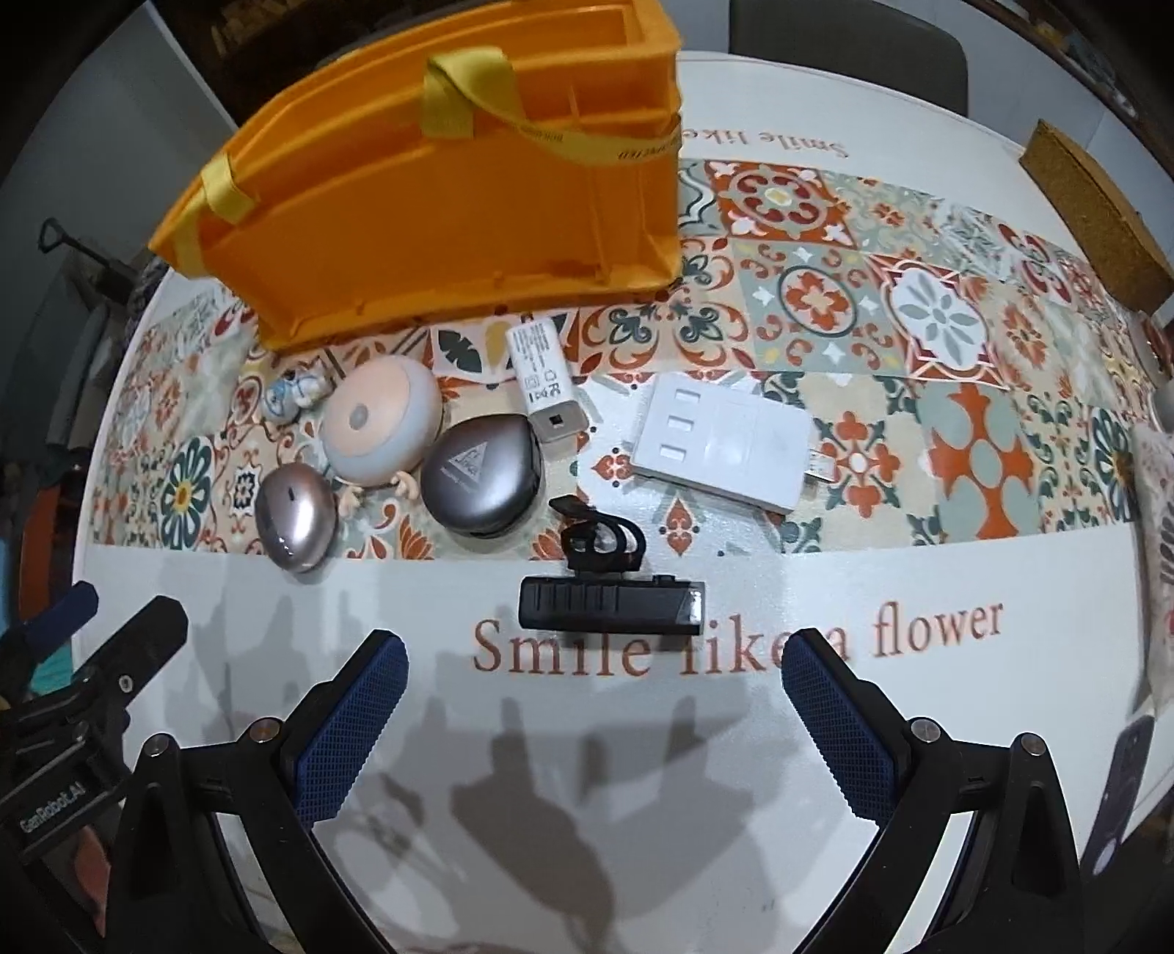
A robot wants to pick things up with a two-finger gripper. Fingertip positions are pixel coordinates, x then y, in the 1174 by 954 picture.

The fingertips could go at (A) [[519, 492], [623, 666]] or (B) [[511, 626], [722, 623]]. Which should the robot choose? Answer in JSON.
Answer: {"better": "B", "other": "blocked"}

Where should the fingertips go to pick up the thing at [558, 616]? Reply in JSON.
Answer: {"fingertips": [[506, 624], [668, 531]]}

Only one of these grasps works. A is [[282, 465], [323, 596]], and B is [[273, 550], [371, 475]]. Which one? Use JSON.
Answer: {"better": "A", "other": "blocked"}

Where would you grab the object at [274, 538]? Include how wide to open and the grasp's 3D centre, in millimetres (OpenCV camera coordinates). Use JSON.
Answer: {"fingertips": [[304, 588], [305, 459]], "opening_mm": 75, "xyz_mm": [-164, 9, 217]}

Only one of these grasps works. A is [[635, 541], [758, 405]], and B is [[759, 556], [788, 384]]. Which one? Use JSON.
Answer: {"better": "B", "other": "blocked"}

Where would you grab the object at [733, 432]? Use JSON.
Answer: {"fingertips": [[719, 525], [751, 387]]}

